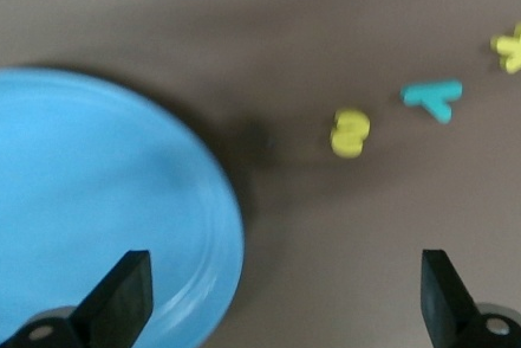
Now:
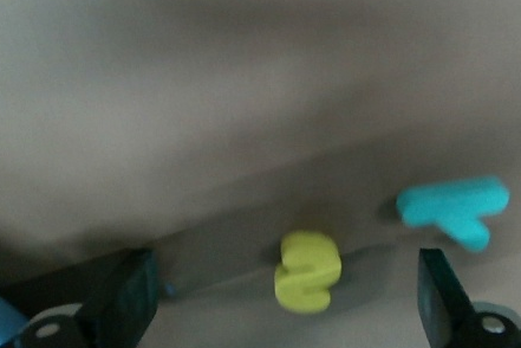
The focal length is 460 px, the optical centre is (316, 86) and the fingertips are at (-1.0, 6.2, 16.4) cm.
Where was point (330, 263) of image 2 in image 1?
[363, 125]
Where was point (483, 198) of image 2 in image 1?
[448, 90]
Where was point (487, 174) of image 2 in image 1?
[450, 77]
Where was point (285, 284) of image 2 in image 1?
[337, 138]
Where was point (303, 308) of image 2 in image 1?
[347, 153]
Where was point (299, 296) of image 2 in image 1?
[345, 146]
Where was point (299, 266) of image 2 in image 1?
[346, 127]
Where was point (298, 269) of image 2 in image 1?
[345, 130]
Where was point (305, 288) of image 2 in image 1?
[348, 141]
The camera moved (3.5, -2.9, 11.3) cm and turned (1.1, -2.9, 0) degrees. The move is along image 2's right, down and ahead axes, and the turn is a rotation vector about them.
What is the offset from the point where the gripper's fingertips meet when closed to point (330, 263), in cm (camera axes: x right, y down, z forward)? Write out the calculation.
Same point in image 1: (363, 125)
Lens distortion: small
With the camera's turn undone = (363, 125) rotated by (-1.1, 2.9, 0) degrees = (387, 134)
Disparity in y = 134 - 263 = -129 px
Pixels from centre = 134 - 86 = 48 px
Depth = (focal length * move down - pixels from centre * move ahead) / disparity = (460 * (-2.9) - 48 * 11.3) / (-129) = (-1334 - 542.4) / (-129) = -1876.4 / (-129) = 14.5 cm
Right of the camera = (x - centre x) * depth / focal length = (330 - 316) * 14.5 / 460 = 0.4 cm
Down from the camera = (y - centre y) * depth / focal length = (263 - 86) * 14.5 / 460 = 5.6 cm
Offset = (right, down, depth) - fingertips = (0.4, 5.6, 14.5) - (-1.0, 6.2, 16.4) = (1.4, -0.6, -1.9) cm
Is that point where the fingertips would close? yes
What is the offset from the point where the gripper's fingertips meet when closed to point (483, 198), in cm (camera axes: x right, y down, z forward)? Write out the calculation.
Same point in image 1: (448, 90)
Lens distortion: small
With the camera's turn undone = (448, 90) rotated by (-1.1, 2.9, 0) degrees = (474, 99)
Disparity in y = 99 - 198 = -99 px
Pixels from centre = 99 - 86 = 13 px
Depth = (focal length * move down - pixels from centre * move ahead) / disparity = (460 * (-2.9) - 13 * 11.3) / (-99) = (-1334 - 146.9) / (-99) = -1480.9 / (-99) = 15.0 cm
Right of the camera = (x - centre x) * depth / focal length = (483 - 316) * 15.0 / 460 = 5.4 cm
Down from the camera = (y - centre y) * depth / focal length = (198 - 86) * 15.0 / 460 = 3.7 cm
Offset = (right, down, depth) - fingertips = (5.4, 3.7, 15.0) - (-1.0, 6.2, 16.4) = (6.4, -2.5, -1.4) cm
Is that point where the fingertips would close? no
